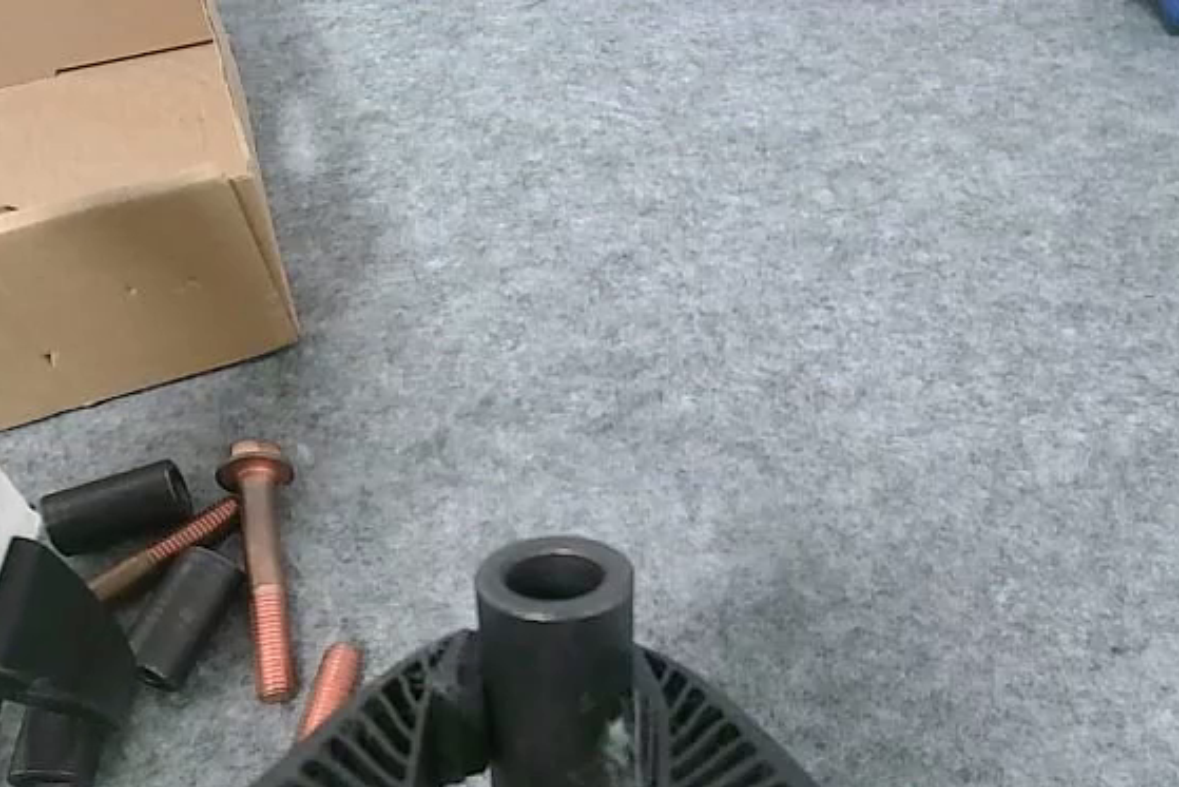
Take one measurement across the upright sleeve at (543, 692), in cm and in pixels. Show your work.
True size: about 1.8 cm
Edges: (486, 694), (632, 690)
Apparent size = sqrt((632 - 486)^2 + (694 - 690)^2) = 146 px
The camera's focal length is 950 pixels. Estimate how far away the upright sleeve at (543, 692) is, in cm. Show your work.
Distance = focal length * true size / apparent size = 950 * 1.8 / 146 = 11.7 cm
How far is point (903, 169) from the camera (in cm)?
35.4
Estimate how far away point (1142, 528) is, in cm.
27.0
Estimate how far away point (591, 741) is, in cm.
12.1
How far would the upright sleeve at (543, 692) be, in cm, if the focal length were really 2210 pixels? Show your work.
Distance = focal length * true size / apparent size = 2210 * 1.8 / 146 = 27.2 cm
